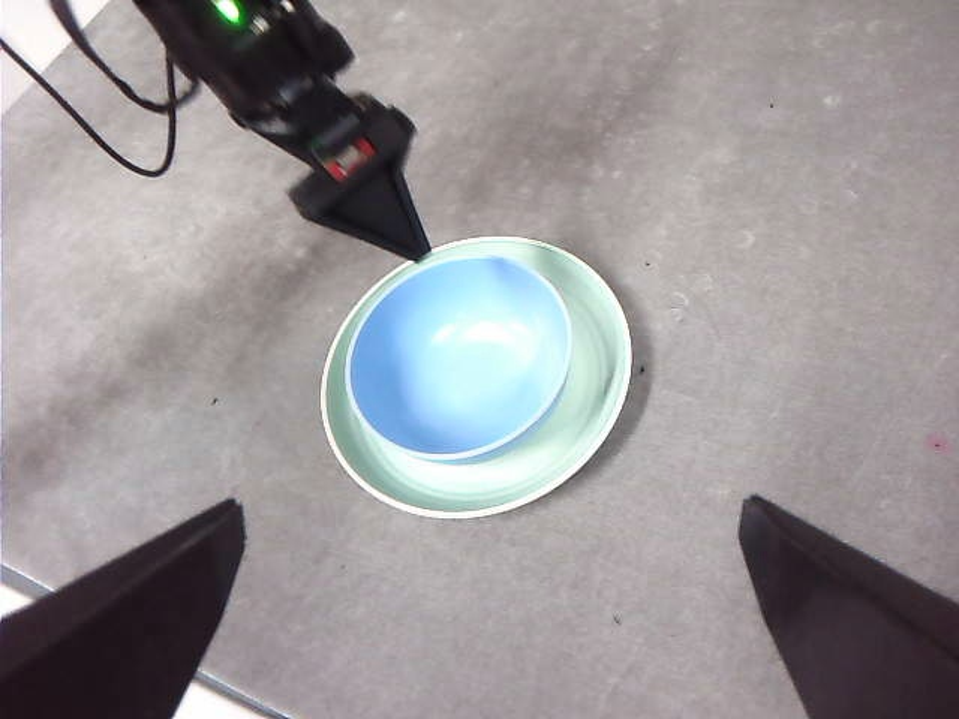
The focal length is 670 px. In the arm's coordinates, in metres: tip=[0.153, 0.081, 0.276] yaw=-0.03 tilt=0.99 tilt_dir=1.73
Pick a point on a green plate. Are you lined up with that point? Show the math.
Green plate: at (495, 483)
Where the gripper would land if lowered straight down: (639, 706)
Offset right in the image ~ -0.071 m
Offset up in the image ~ 0.121 m
Image right, in the arm's axes = (cos(yaw), sin(yaw)) = (cos(-0.03), sin(-0.03)) = (1.000, -0.030)
Image up, in the arm's axes = (-sin(yaw), cos(yaw)) = (0.030, 1.000)
Move = offset right * image right + offset up * image up = -0.071 * (1.000, -0.030) + 0.121 * (0.030, 1.000) = (-0.067, 0.123) m
New position = tip + move = (0.153, 0.081) + (-0.067, 0.123) = (0.086, 0.204) m
Distance to move = sqrt((-0.067)**2 + 0.123**2) = 0.140 m
Lined up (within 0.02 m)? 0.140 >= 0.02, so no
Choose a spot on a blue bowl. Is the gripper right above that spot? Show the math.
Blue bowl: at (457, 360)
Where the gripper would land if lowered straight down: (639, 706)
Offset right in the image ~ -0.093 m
Offset up in the image ~ 0.206 m
Image right, in the arm's axes = (cos(yaw), sin(yaw)) = (cos(-0.03), sin(-0.03)) = (1.000, -0.030)
Image up, in the arm's axes = (-sin(yaw), cos(yaw)) = (0.030, 1.000)
Move = offset right * image right + offset up * image up = -0.093 * (1.000, -0.030) + 0.206 * (0.030, 1.000) = (-0.087, 0.209) m
New position = tip + move = (0.153, 0.081) + (-0.087, 0.209) = (0.066, 0.290) m
Distance to move = sqrt((-0.087)**2 + 0.209**2) = 0.226 m
Lined up (within 0.02 m)? 0.226 >= 0.02, so no
